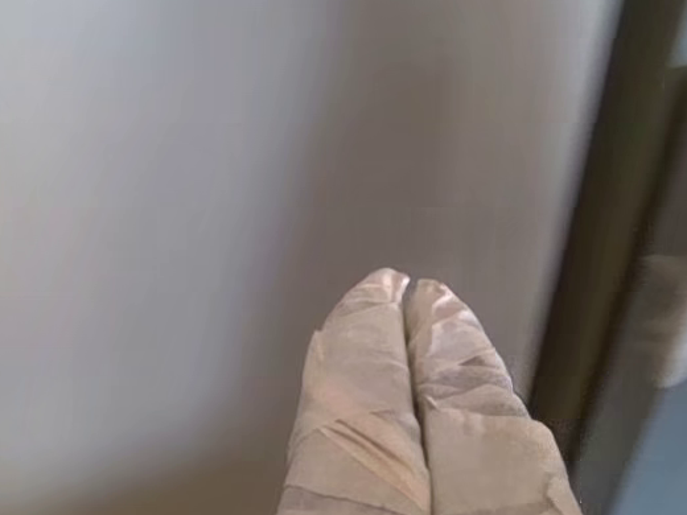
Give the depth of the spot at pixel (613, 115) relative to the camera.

~537mm

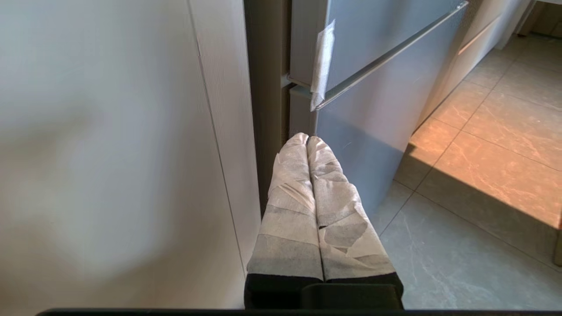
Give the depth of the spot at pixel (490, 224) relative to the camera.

~1188mm

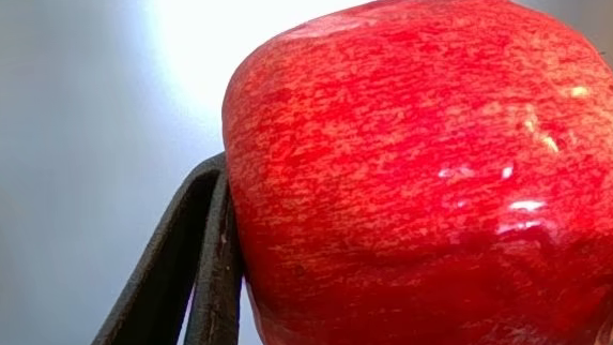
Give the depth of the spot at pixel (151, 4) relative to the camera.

~497mm

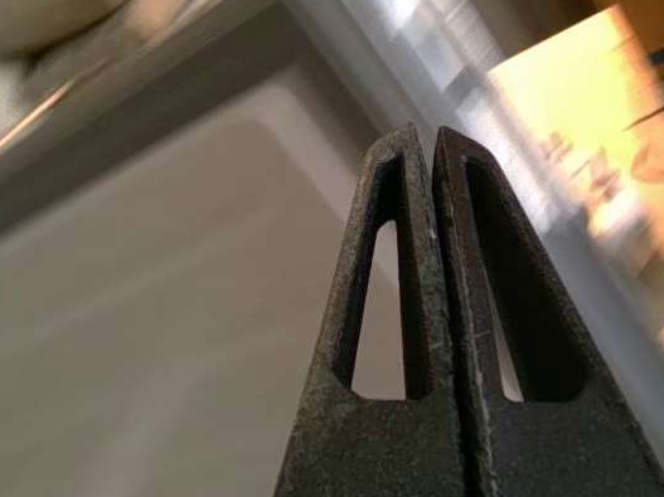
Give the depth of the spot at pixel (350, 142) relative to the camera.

~294mm

